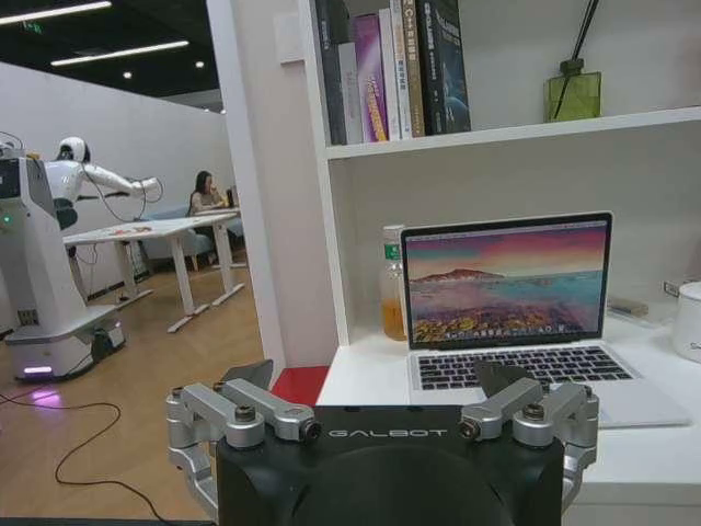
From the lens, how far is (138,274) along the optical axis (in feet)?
16.574

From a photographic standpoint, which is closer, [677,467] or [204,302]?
[677,467]

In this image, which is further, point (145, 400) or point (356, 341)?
point (145, 400)

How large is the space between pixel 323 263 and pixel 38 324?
238.3 centimetres

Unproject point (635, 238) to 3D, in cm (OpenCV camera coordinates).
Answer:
(59.2, -6.6, 89.2)

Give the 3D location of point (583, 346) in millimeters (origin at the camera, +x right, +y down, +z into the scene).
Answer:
(355, 118, 658)

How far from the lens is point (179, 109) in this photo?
5.346 m

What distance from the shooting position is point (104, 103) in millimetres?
4588

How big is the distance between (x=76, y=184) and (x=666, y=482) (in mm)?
3240

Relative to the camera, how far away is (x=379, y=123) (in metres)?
0.738

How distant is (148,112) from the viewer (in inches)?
204.37

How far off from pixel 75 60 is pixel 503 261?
608.6 cm

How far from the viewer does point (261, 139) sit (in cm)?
95.1

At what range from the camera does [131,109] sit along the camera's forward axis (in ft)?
16.295

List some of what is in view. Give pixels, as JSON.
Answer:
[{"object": "clear bottle", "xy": [393, 283]}]

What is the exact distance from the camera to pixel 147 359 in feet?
8.990

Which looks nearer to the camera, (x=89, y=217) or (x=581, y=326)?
(x=581, y=326)

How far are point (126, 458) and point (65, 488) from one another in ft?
0.717
